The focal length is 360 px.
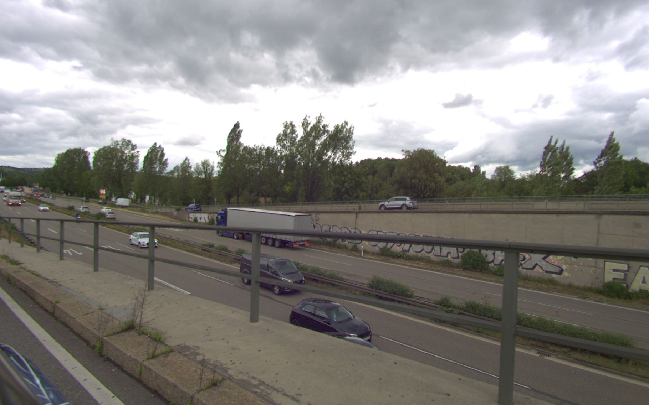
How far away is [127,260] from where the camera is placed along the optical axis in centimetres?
3127

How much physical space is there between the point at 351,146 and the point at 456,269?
41202mm

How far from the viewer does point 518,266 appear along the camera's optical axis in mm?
30351

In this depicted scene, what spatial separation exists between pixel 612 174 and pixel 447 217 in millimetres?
16284

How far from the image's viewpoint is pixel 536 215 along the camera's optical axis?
29.6m

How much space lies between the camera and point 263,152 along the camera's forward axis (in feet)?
223

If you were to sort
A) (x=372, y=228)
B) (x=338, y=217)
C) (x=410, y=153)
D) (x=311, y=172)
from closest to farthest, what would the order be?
1. (x=372, y=228)
2. (x=338, y=217)
3. (x=410, y=153)
4. (x=311, y=172)

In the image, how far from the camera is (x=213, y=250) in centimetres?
3434

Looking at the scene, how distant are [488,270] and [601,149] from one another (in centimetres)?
1729

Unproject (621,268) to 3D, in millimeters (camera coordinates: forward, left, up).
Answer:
(26132, -21231, -4563)

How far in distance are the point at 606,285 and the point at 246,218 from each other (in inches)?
1418

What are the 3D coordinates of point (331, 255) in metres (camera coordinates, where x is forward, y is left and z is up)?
(38.73, -0.71, -5.61)

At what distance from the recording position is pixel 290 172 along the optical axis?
67.6 m

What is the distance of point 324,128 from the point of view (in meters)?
63.8

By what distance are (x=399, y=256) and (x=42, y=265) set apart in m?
32.6

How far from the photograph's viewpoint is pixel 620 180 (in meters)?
34.3

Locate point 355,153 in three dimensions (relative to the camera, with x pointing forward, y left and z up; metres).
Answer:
(70.29, -6.06, 9.45)

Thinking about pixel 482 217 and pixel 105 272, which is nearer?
pixel 105 272

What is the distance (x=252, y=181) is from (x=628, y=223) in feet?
163

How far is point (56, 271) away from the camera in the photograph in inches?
280

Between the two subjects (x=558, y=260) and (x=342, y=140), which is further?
(x=342, y=140)

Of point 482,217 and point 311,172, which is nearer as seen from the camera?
point 482,217

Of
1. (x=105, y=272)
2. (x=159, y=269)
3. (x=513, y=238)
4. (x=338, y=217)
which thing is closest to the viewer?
(x=105, y=272)
